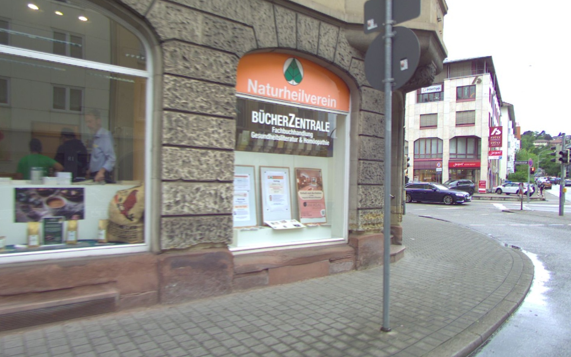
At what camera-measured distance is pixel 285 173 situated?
242 inches

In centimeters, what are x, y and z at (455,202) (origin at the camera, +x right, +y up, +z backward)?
(1078, -150, -2544)

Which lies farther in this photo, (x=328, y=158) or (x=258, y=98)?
(x=328, y=158)

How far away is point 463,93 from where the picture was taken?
4993cm

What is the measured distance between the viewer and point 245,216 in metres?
5.57

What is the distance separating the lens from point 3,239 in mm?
3612

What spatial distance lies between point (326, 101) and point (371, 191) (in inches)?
62.8

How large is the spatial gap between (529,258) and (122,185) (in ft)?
25.0

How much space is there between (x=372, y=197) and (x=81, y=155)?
4.64m

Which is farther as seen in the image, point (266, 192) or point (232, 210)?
point (266, 192)

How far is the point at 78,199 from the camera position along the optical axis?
428 cm

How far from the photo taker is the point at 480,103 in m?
48.9

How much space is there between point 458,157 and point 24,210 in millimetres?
53381

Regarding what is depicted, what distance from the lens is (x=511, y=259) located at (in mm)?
7543

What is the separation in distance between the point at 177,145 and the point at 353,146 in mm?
3137

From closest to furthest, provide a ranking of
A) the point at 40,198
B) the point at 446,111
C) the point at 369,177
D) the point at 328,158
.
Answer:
the point at 40,198, the point at 369,177, the point at 328,158, the point at 446,111

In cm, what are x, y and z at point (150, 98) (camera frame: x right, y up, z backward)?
(-154, 87, -430)

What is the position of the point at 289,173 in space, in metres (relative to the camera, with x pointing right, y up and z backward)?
(0.06, 0.08, -6.22)

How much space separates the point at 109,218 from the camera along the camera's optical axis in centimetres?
430

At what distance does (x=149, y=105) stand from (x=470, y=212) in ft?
59.9

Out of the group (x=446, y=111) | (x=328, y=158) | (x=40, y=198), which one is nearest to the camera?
(x=40, y=198)

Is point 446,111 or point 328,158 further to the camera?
point 446,111

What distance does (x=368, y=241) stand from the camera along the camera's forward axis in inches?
250
